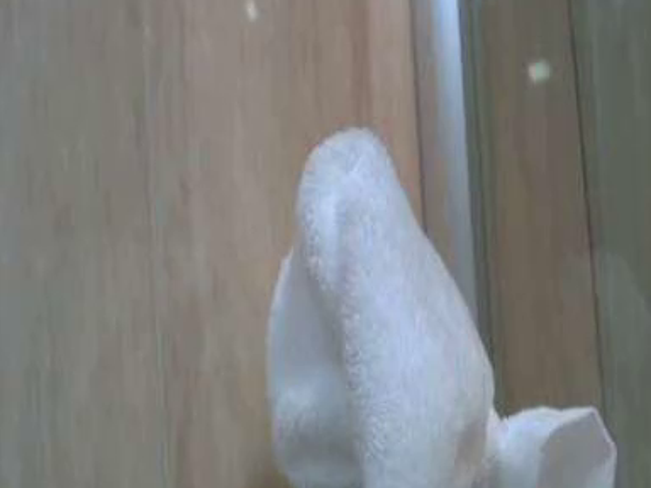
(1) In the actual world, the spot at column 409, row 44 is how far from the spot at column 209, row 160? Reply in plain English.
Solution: Approximately 0.22 metres.
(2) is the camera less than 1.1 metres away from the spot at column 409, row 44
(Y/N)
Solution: Y
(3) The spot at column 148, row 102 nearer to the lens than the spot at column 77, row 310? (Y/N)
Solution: N
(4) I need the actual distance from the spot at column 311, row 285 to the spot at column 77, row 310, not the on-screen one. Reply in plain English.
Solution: ~0.09 metres
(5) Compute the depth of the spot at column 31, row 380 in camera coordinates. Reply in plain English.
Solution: The camera is 0.20 metres from the spot at column 31, row 380.
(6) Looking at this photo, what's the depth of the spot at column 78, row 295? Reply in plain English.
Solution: The spot at column 78, row 295 sits about 0.22 metres away.
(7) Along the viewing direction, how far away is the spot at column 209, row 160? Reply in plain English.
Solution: The spot at column 209, row 160 sits about 0.27 metres away.
